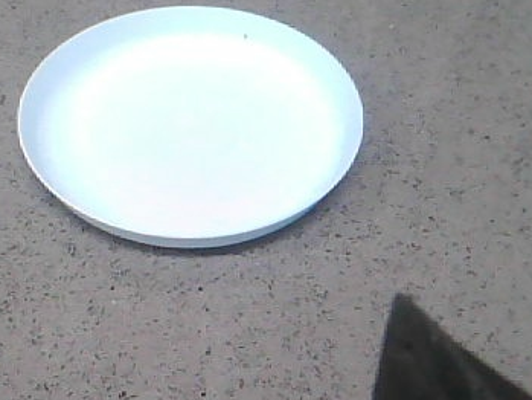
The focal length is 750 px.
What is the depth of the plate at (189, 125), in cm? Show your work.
Physical size ≈ 18.0 cm
Opposite edges: (19, 126), (362, 126)
Size in pixels = 362 − 19 = 343 px
Depth = focal length × physical size / size in pixels = 750 × 18.0 / 343 = 39.4 cm
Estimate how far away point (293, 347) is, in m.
0.326
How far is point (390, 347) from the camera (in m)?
0.108
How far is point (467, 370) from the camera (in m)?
0.090
